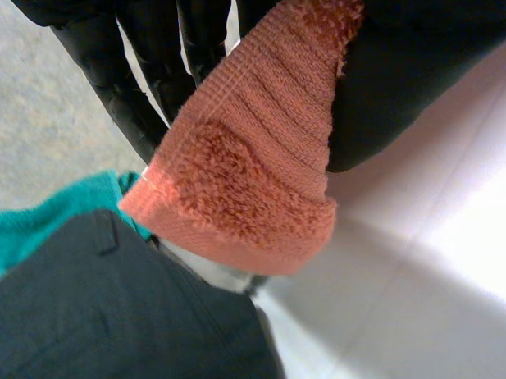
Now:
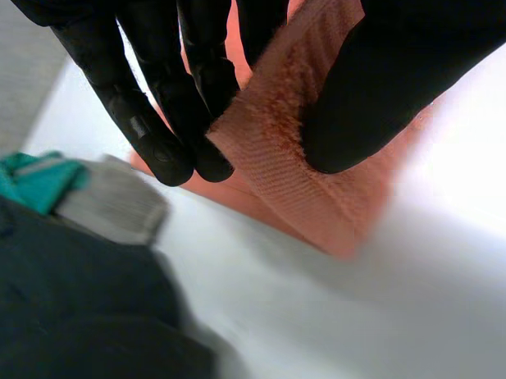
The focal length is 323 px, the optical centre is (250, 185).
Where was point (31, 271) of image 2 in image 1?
[122, 300]
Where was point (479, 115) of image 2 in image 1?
out of view
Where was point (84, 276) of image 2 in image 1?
[173, 318]
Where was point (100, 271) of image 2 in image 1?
[192, 317]
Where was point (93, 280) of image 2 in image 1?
[183, 327]
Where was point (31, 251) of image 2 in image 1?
[127, 276]
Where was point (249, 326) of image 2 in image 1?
out of view
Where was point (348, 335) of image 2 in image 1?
out of view
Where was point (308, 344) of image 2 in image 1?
out of view
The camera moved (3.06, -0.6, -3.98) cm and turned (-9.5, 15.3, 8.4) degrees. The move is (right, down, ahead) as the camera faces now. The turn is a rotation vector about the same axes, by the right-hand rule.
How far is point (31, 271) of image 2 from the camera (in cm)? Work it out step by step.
Same point in image 1: (122, 300)
Lens distortion: small
With the camera's turn undone = (122, 300) rotated by (9.5, -15.3, -8.4) degrees = (36, 280)
Parallax in y = 280 − 271 = 9 px, too small to triangulate
Depth by eye ≈ 22.2 cm
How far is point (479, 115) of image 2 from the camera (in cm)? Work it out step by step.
Same point in image 1: out of view, so can't triangulate
Depth by eye ≈ 17.5 cm
